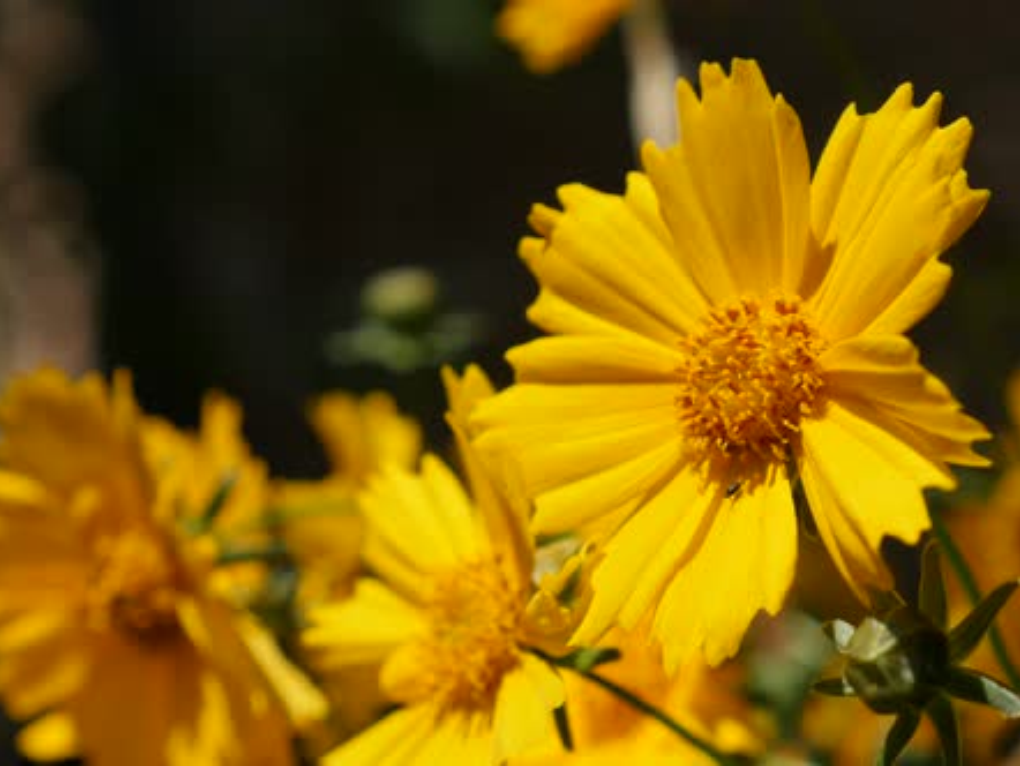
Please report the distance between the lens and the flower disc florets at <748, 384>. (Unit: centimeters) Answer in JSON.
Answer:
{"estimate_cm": 26.7}
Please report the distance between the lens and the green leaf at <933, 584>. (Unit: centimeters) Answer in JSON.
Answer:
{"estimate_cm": 24.6}
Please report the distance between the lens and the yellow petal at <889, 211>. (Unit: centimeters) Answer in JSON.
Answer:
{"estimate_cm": 25.1}
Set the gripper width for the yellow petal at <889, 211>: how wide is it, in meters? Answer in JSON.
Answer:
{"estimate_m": 0.013}
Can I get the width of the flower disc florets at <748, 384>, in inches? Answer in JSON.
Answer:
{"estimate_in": 0.5}
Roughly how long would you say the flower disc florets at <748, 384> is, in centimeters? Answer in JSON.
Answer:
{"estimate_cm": 1.8}
